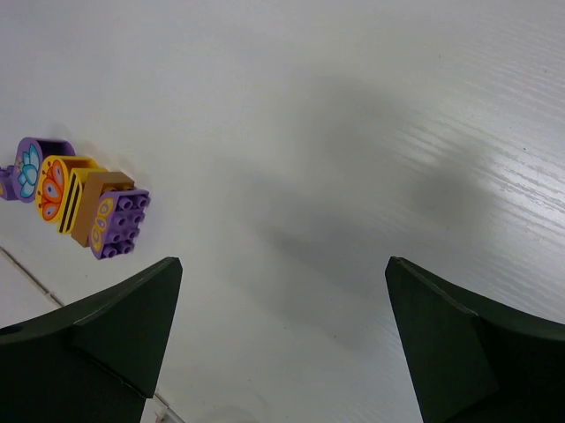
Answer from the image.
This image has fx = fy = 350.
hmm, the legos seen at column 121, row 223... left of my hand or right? left
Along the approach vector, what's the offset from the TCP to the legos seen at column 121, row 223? around 0.098 m
